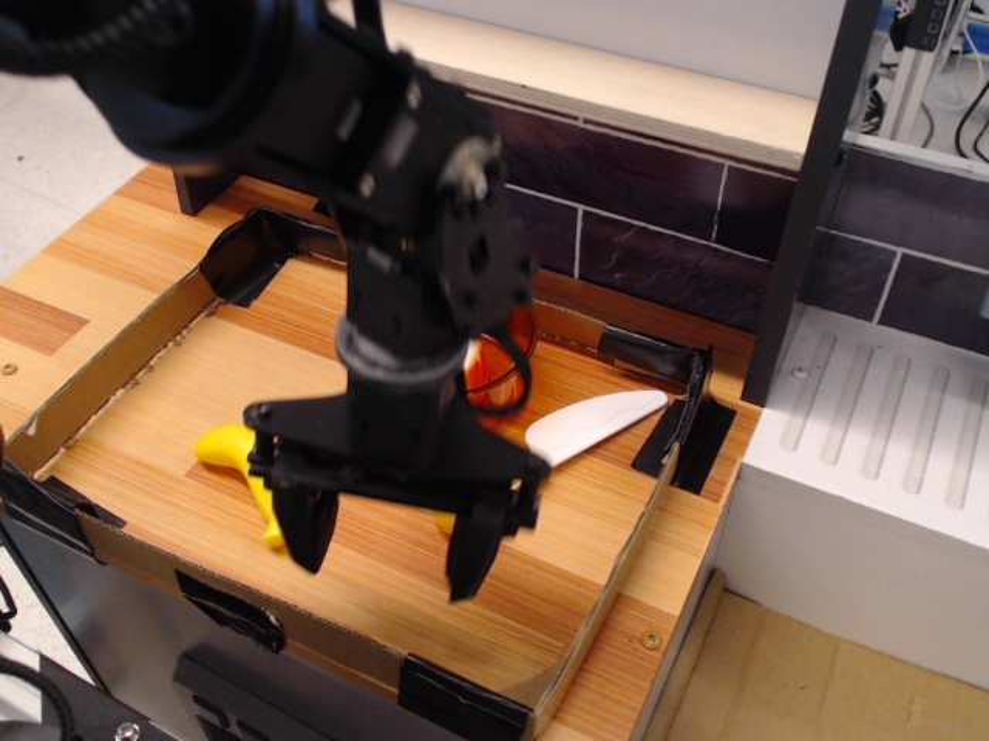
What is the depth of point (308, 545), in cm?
33.3
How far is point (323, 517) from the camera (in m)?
0.342
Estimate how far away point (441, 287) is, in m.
0.248
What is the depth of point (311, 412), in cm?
31.5
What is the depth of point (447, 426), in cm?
31.7
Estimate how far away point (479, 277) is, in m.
0.255
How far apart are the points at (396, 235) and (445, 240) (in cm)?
3.0
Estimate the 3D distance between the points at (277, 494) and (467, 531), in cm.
6.5
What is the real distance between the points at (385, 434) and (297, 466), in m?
0.040
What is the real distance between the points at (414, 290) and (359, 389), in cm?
4.7
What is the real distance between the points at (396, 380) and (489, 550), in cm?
8.2
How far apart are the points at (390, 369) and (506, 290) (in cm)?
4.0
